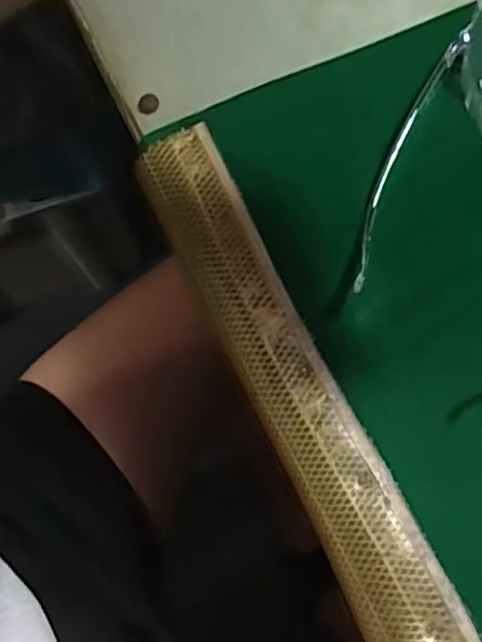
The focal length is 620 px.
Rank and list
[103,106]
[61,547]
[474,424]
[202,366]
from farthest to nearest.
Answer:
[103,106] → [202,366] → [61,547] → [474,424]

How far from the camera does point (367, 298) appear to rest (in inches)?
10.84

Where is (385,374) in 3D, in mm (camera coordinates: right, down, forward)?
(63, 24, 262)

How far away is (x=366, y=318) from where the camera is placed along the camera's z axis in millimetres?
272

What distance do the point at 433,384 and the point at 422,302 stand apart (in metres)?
0.04

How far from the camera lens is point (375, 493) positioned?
240mm

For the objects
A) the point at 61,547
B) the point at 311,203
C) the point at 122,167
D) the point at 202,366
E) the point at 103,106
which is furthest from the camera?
the point at 122,167

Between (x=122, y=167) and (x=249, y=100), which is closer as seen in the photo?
(x=249, y=100)

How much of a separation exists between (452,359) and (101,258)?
0.86 meters

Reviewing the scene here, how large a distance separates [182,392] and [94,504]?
0.12 meters

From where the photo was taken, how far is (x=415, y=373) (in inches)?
10.31

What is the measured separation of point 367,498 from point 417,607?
0.05 meters

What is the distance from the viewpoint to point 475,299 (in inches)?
10.82

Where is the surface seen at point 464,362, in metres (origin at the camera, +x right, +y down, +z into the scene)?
(0.098, 0.019, 0.264)

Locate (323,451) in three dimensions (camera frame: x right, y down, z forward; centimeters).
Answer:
(3.4, 5.4, 24.9)

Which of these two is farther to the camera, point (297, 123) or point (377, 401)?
point (297, 123)

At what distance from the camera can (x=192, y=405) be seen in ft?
1.76

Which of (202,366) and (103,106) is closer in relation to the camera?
(202,366)

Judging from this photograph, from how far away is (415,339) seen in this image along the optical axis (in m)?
0.27

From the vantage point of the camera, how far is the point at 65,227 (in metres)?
0.99

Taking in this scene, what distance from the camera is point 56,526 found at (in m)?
0.44

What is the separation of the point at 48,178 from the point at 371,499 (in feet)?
2.15

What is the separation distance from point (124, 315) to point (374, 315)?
289 mm
